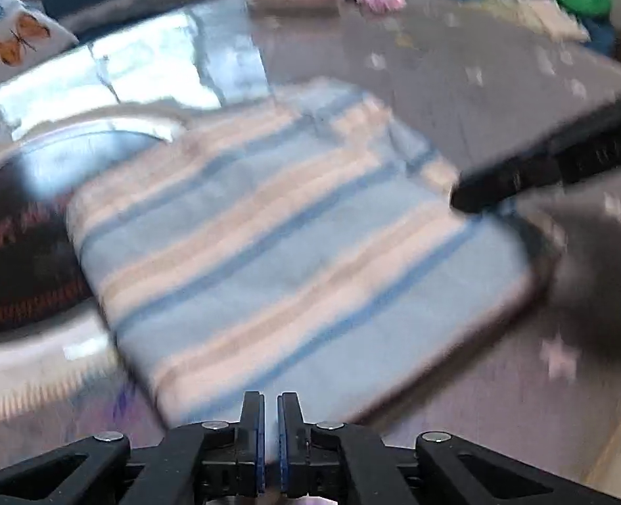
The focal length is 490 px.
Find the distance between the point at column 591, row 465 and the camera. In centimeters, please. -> Around 16.7cm.
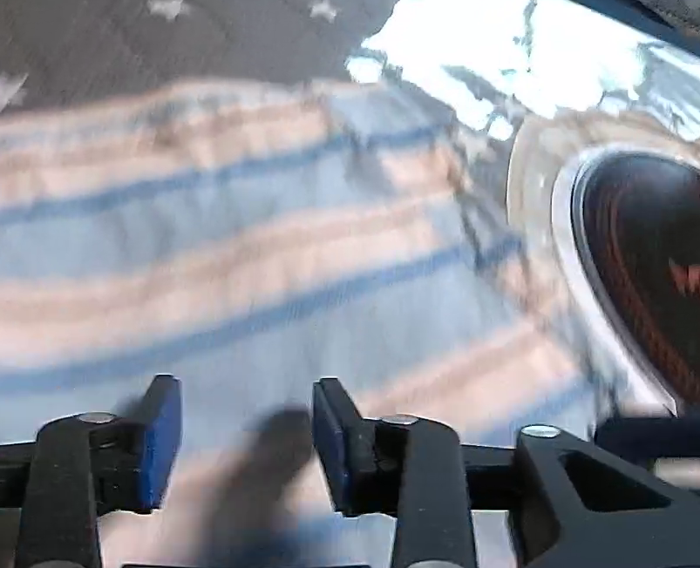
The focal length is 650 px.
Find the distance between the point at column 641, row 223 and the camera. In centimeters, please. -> Around 34.1cm.
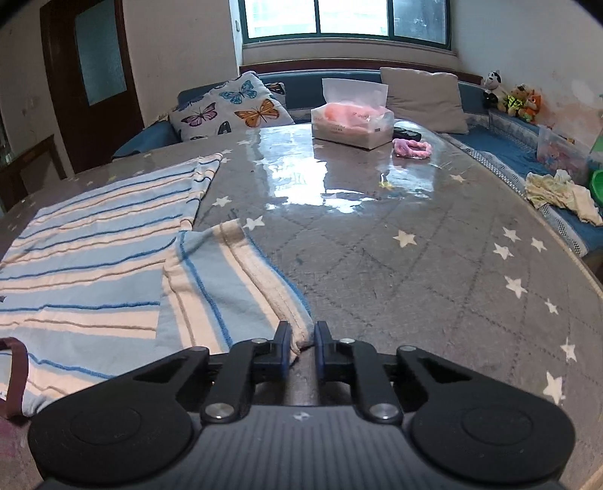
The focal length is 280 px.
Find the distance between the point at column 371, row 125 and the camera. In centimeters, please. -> Around 38.7cm.
